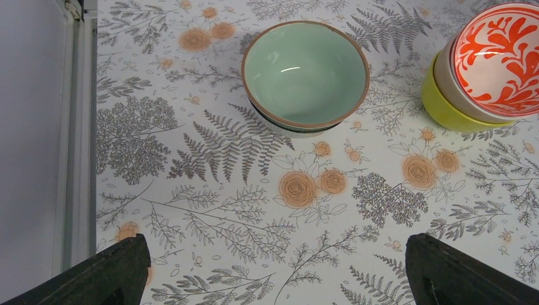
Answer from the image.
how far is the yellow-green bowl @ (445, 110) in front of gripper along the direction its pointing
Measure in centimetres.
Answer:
22.6 cm
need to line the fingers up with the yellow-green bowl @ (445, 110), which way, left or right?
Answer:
Right
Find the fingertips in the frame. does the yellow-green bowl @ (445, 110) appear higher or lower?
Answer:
Higher
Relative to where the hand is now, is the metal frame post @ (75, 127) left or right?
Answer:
Left
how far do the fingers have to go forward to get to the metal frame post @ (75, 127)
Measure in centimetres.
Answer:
25.3 cm
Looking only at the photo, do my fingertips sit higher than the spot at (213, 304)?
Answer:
Yes
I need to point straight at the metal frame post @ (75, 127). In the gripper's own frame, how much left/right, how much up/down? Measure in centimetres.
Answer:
Left: 25.3 cm, down: 4.7 cm
